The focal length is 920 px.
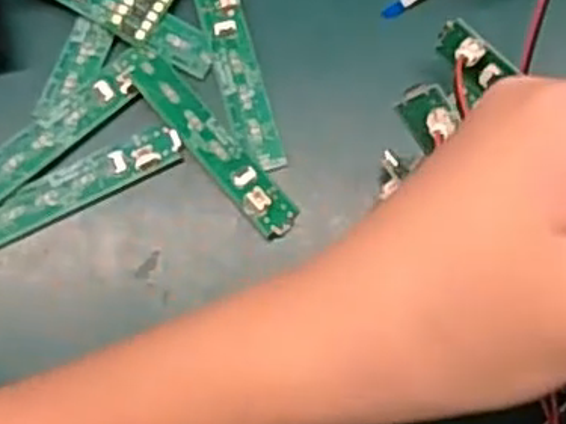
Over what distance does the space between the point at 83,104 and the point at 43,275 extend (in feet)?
0.223

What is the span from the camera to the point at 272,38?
370mm

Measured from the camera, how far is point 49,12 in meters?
0.389

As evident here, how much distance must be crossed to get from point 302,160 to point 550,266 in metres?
0.182

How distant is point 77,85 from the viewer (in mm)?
367

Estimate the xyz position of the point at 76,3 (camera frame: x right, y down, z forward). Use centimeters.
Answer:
(-8.3, -8.4, 36.9)

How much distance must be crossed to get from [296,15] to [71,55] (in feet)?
0.301

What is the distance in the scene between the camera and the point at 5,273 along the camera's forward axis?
0.355 m

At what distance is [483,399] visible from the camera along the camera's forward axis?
0.622 ft

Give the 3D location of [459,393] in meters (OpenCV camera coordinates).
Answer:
(0.036, 0.036, 0.188)

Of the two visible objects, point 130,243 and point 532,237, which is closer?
point 532,237

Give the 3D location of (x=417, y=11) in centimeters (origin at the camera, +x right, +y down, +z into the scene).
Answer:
(5.5, -8.2, 36.9)

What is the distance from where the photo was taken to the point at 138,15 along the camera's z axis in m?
0.364

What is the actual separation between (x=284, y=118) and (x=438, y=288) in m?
0.181

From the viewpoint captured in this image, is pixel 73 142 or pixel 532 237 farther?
pixel 73 142

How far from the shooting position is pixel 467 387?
0.614ft

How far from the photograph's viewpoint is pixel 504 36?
36.7 centimetres

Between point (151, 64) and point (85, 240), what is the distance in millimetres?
73

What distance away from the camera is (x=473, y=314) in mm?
186

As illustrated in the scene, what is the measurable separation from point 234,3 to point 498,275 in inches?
8.39
